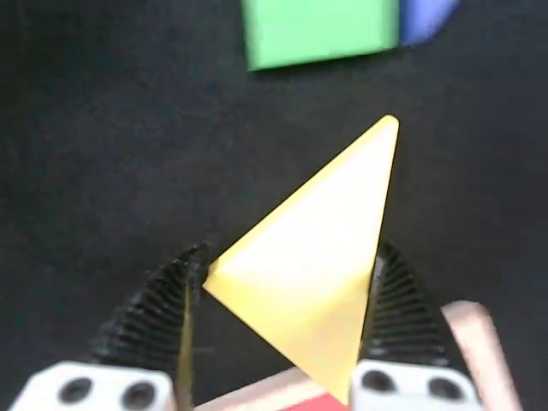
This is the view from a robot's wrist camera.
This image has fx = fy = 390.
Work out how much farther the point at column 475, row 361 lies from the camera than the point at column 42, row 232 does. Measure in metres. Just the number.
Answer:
0.024
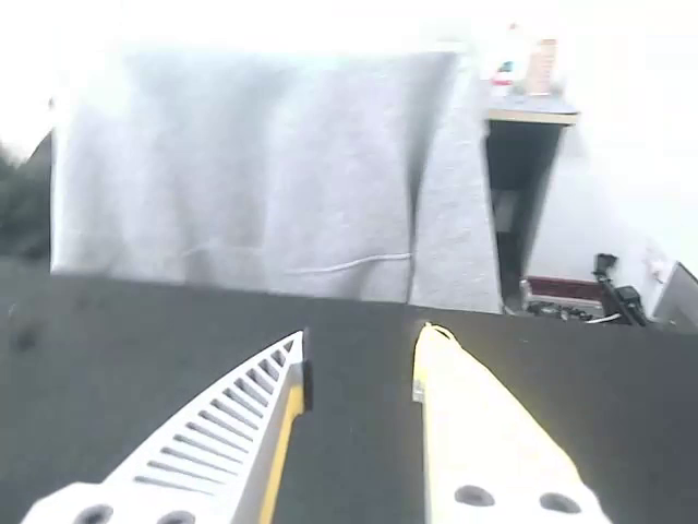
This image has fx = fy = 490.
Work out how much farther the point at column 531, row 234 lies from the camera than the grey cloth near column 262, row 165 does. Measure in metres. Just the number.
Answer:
0.878
